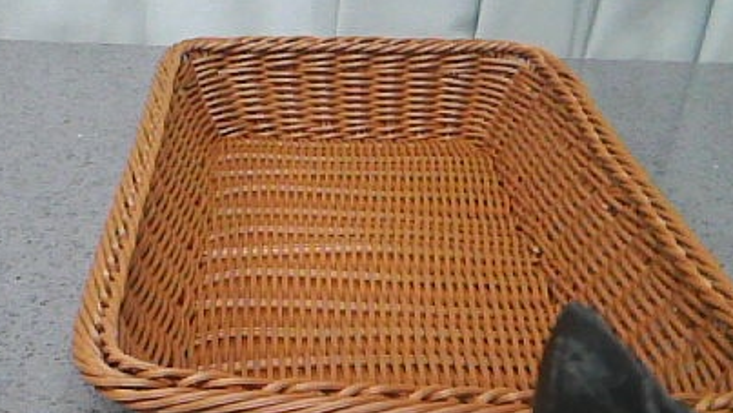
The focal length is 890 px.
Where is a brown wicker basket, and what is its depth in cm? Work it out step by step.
Position in the image: (135, 217)
Opposite edges: (97, 256), (716, 259)
Span in the image = √((716 - 97)² + (259 - 256)²) = 619 px
Physical span ≈ 24.1 cm
Distance from the camera = focal length · physical span / span in the image = 890 · 24.1 / 619 = 34.7 cm
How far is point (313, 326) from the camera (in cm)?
40.2
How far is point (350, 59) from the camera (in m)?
0.56
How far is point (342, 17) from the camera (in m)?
0.73
